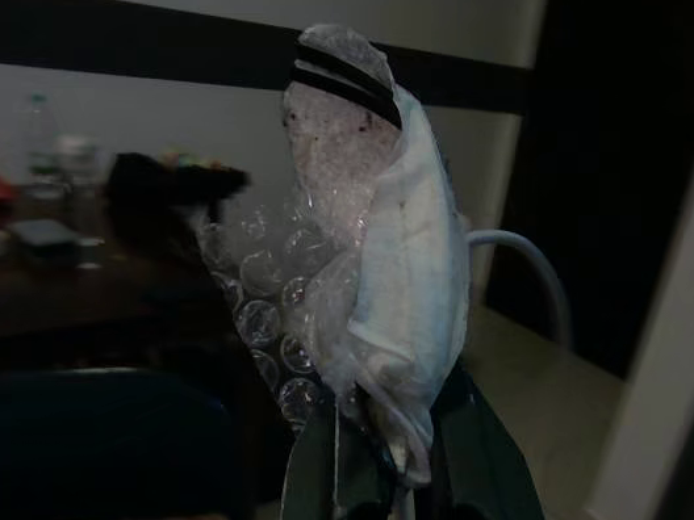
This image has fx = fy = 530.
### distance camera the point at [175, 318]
The camera is 91.3 centimetres from the point at [175, 318].

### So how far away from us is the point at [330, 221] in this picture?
10.6 centimetres, roughly.

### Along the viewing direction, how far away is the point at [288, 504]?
6.8 centimetres or so.

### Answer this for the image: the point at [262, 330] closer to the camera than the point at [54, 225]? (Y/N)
Y

